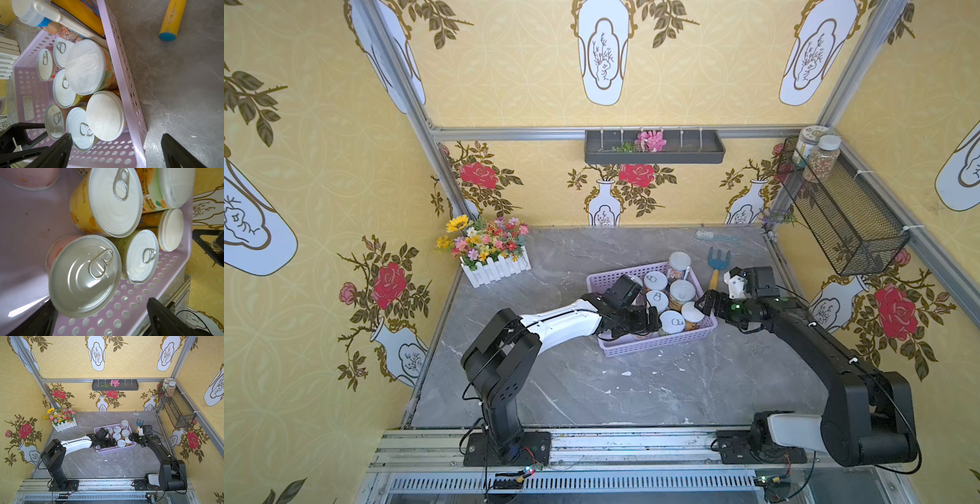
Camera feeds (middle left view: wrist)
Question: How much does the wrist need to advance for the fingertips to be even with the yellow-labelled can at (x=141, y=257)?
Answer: 5.0 centimeters.

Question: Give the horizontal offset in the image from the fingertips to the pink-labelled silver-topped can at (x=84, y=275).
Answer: Left 1.6 centimeters.

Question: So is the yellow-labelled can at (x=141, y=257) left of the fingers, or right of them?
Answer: Right.

